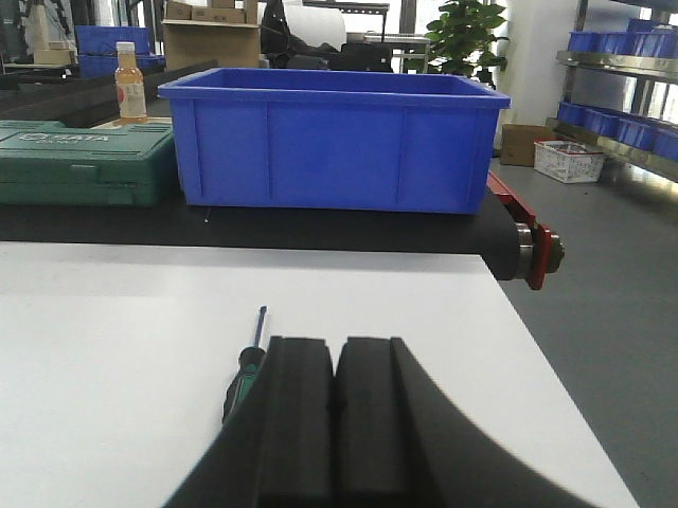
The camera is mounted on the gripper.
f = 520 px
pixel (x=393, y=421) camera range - 0.09 m
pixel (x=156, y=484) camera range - 0.36 m
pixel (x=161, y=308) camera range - 0.58 m
